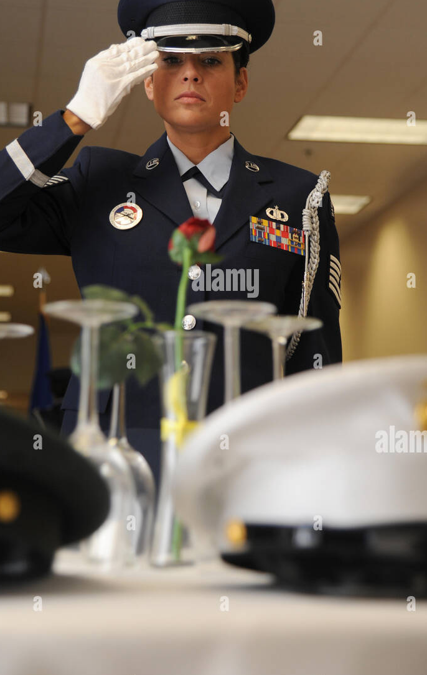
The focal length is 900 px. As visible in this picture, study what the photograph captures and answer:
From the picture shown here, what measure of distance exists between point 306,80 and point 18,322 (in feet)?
30.8

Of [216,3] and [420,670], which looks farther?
[216,3]

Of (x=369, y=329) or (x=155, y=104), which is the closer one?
(x=155, y=104)

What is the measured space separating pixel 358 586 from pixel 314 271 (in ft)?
2.88

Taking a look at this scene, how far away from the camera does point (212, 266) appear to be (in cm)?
126

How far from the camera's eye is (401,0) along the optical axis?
3907 millimetres

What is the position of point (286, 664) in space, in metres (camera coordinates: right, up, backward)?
(0.03, -0.14, -0.40)

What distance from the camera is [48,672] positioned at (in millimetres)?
394

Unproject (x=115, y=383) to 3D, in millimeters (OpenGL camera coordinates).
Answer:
(-77, -36, -713)

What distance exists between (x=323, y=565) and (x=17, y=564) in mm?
165

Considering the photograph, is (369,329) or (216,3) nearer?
(216,3)

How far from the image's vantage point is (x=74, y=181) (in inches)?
51.0

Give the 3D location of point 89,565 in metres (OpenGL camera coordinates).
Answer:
(-0.08, -0.15, -0.58)

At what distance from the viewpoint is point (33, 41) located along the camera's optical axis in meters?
4.30

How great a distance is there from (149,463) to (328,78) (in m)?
4.05

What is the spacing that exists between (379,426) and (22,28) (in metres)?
4.09

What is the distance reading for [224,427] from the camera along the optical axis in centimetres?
47

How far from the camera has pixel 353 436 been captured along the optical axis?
472 millimetres

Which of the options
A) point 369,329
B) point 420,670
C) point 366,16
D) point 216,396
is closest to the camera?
point 420,670

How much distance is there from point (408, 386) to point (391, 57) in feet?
14.1

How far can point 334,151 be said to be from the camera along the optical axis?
5.97m

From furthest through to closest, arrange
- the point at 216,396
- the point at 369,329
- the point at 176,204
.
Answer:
1. the point at 369,329
2. the point at 176,204
3. the point at 216,396

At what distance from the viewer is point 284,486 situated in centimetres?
48
